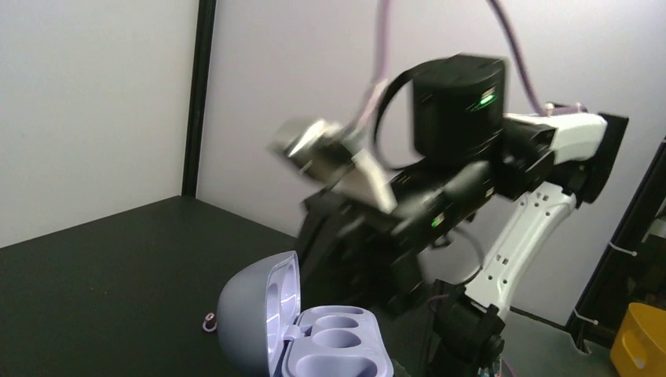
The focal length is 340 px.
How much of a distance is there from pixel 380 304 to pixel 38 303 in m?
0.528

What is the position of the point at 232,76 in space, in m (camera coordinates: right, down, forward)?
(-0.261, -0.290, 0.862)

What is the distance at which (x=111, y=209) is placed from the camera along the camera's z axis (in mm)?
774

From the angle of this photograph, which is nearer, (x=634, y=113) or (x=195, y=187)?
(x=634, y=113)

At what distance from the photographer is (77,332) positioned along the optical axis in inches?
17.67

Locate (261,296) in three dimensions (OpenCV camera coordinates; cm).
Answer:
(-1.7, 2.3, 7.6)

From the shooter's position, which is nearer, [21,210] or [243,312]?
[243,312]

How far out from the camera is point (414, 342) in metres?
0.582

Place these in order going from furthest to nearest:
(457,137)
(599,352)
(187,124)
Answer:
(187,124) > (599,352) > (457,137)

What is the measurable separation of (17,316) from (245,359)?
0.574 meters

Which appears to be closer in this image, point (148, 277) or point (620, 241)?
point (148, 277)

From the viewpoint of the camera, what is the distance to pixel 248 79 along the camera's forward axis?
84.8cm

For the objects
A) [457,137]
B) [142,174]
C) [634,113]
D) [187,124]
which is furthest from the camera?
[187,124]

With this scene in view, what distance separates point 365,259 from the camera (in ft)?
0.706

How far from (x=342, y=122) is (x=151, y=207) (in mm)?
509

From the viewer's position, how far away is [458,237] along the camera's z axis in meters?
0.765

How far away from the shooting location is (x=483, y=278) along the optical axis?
1.492 ft

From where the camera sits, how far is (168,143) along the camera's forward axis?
2.871 feet

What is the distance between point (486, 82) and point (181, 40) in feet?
2.692

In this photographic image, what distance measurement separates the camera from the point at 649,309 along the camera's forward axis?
62.3 cm

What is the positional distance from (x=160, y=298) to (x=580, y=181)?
0.636 metres

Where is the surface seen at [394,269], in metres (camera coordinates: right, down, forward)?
(0.035, 0.046, 0.201)

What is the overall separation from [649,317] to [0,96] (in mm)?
1166
